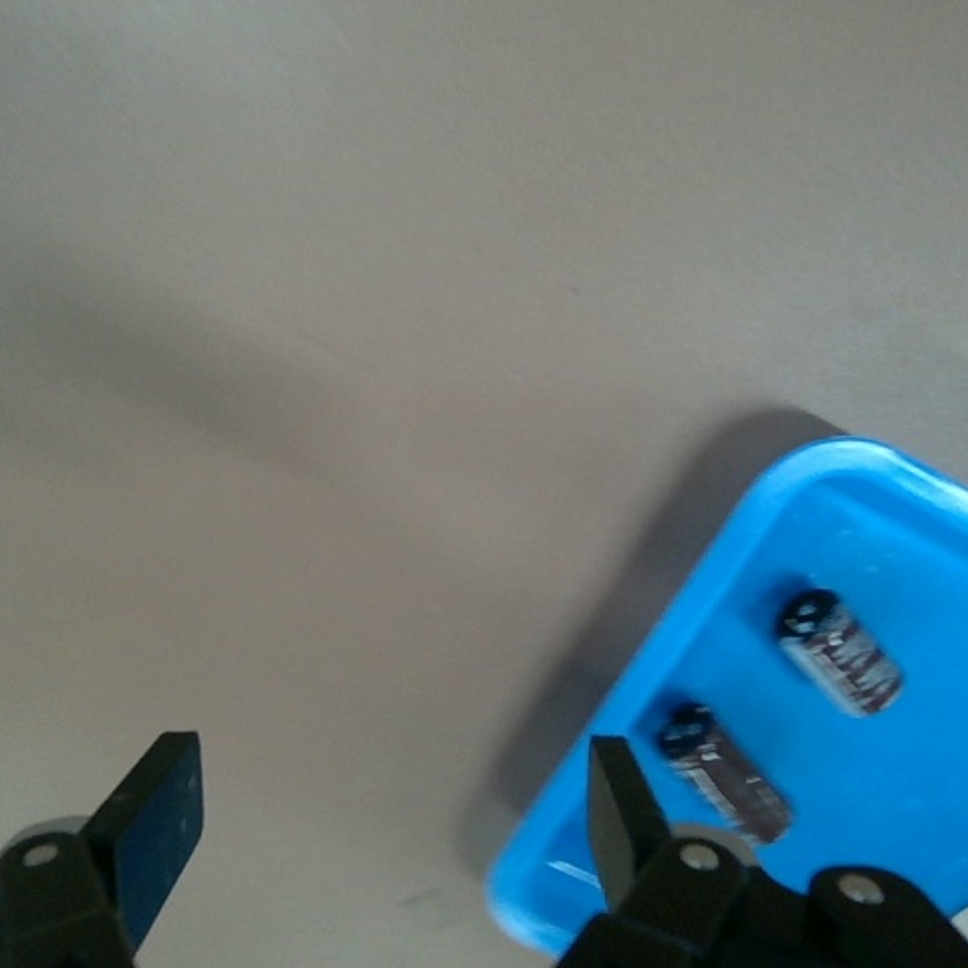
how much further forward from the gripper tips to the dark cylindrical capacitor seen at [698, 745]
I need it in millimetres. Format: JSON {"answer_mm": 152}
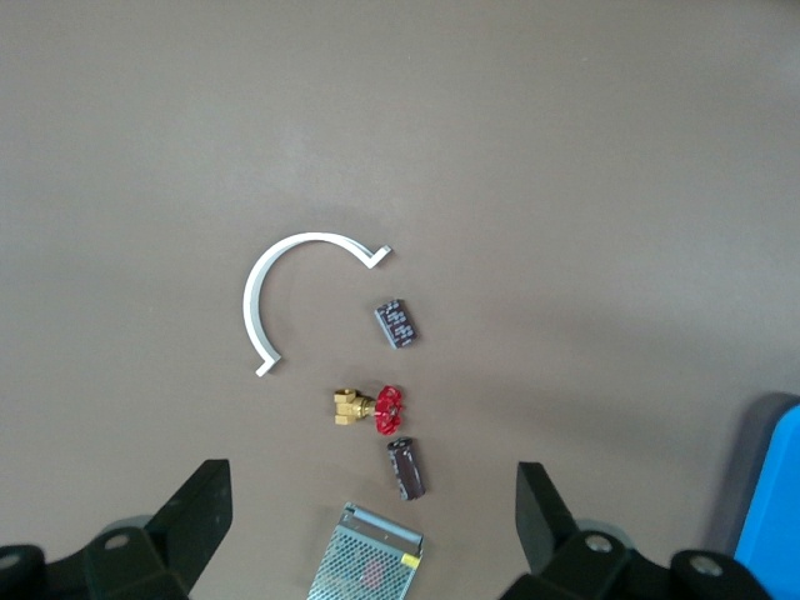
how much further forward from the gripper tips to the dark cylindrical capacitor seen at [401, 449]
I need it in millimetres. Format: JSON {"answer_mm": 353}
